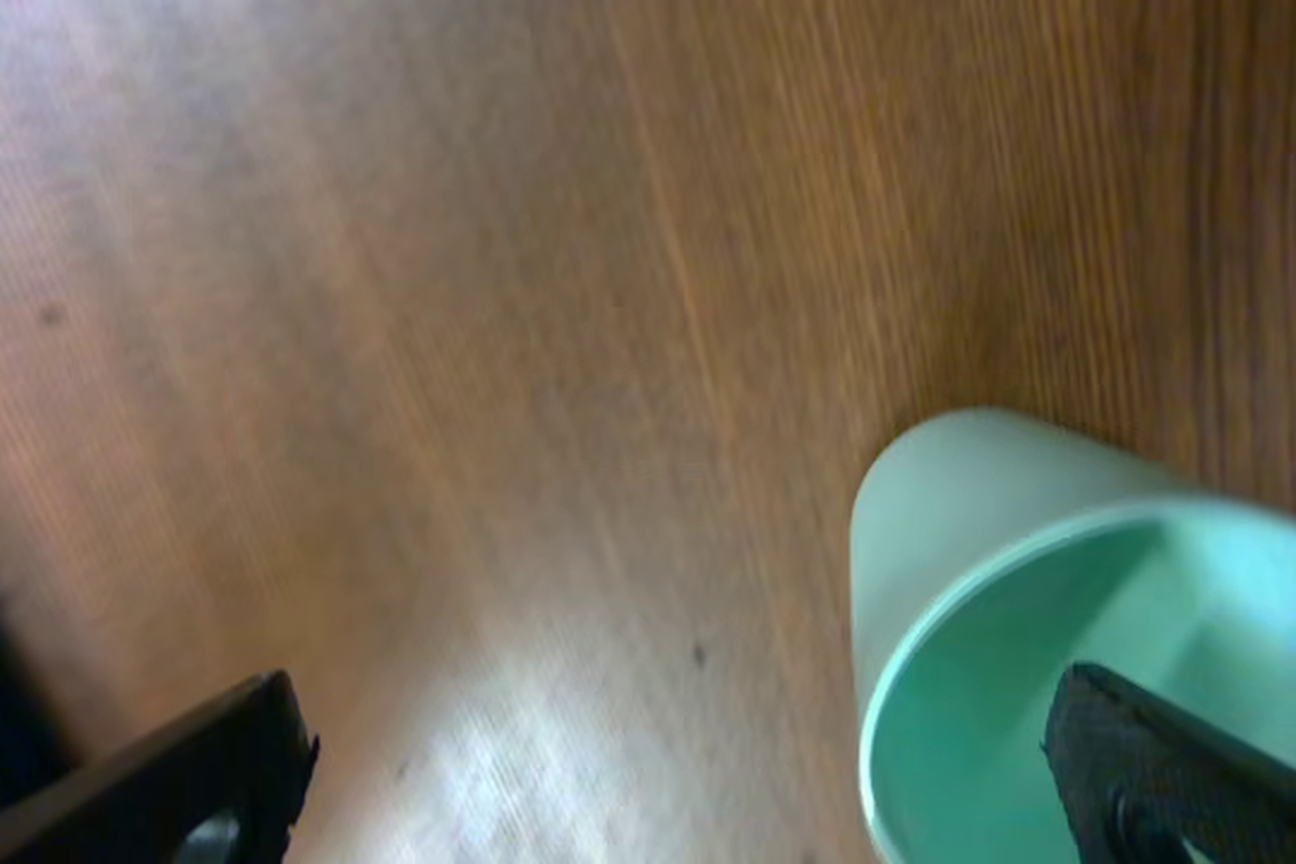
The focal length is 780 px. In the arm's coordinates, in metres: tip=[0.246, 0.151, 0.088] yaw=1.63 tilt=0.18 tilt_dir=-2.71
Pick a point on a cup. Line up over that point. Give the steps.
Cup: at (1059, 589)
Going straight down, the gripper lands at: (712, 458)
Gap right in the image: about 0.080 m
Gap up in the image: about -0.022 m
Image right, in the arm's axes = (cos(yaw), sin(yaw)) = (cos(1.63), sin(1.63)) = (-0.059, 0.998)
Image up, in the arm's axes = (-sin(yaw), cos(yaw)) = (-0.998, -0.059)
Move = gap right * image right + gap up * image up = 0.080 * (-0.059, 0.998) + (-0.022) * (-0.998, -0.059) = (0.017, 0.081) m
Target = tip + move = (0.246, 0.151) + (0.017, 0.081) = (0.263, 0.232) m
Distance to move = sqrt(0.017^2 + 0.081^2) = 0.083 m
Lined up to begin with (within 0.02 m)? 0.083 >= 0.02, so no
